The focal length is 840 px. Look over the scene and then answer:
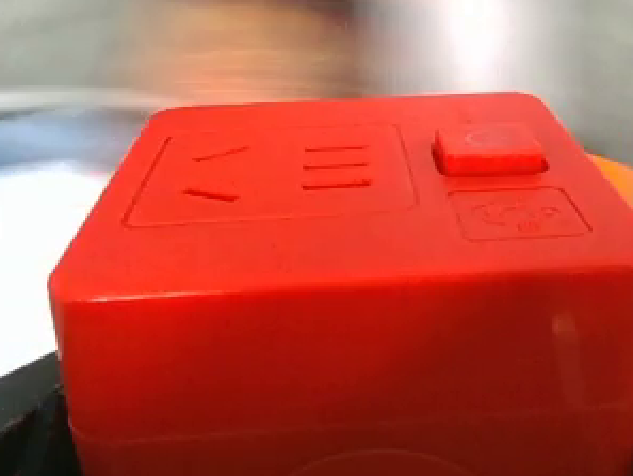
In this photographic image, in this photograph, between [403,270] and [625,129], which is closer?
[403,270]

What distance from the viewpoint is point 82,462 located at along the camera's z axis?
0.285ft

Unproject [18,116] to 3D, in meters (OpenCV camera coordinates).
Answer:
(-0.105, -0.043, 0.307)

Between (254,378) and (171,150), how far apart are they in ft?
0.134

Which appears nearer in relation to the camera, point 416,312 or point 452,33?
point 416,312

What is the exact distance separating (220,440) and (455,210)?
0.034 meters

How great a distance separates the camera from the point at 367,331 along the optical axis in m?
0.081

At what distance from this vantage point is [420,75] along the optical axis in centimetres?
30.6

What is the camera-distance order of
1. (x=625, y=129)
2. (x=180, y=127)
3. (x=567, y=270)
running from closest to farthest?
(x=567, y=270) → (x=180, y=127) → (x=625, y=129)

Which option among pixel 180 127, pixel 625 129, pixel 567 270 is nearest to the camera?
pixel 567 270

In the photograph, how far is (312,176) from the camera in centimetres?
10.0

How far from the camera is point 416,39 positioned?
306mm

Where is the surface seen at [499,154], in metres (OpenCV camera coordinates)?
(0.021, -0.010, 0.095)

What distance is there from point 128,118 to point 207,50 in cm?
3.7

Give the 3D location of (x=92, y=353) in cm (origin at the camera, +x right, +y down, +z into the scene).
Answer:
(-2.1, 1.1, 8.1)

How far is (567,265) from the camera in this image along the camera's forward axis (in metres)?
0.079

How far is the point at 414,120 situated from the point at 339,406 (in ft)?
0.154

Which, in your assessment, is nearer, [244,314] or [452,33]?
[244,314]

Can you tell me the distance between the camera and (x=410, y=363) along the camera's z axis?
0.267 ft

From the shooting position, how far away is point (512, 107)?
117 mm

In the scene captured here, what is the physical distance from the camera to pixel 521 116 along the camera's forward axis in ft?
0.371

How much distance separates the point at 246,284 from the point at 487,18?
0.252 m

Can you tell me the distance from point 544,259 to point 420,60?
23.6 cm
